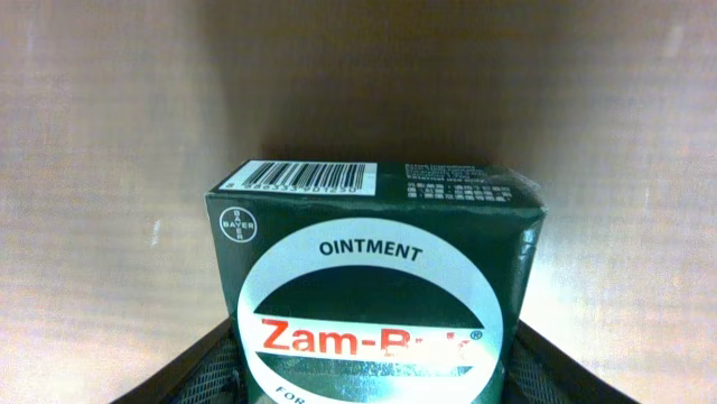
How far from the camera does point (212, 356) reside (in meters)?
0.072

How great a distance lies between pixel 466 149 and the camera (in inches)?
3.49

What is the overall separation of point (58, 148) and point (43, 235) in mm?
34

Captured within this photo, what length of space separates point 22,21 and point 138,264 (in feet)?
0.228

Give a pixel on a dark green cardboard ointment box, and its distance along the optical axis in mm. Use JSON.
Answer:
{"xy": [375, 223], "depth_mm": 63}

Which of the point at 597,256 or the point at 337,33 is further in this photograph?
the point at 597,256

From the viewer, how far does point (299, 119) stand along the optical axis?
8.9cm

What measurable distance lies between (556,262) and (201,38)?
0.107 meters

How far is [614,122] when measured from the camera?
0.270ft

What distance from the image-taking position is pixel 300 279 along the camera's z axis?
6.8 cm

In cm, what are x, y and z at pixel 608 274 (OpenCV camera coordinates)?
(7.0, 2.0, 10.2)

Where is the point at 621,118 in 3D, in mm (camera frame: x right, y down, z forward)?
(59, -19, 82)

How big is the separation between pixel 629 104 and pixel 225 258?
92mm

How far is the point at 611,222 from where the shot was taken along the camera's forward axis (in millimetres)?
94

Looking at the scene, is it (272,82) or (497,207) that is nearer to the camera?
(497,207)

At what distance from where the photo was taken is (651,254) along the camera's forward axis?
9.8 centimetres

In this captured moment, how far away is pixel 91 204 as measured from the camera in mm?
106

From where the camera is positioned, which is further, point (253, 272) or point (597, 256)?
point (597, 256)
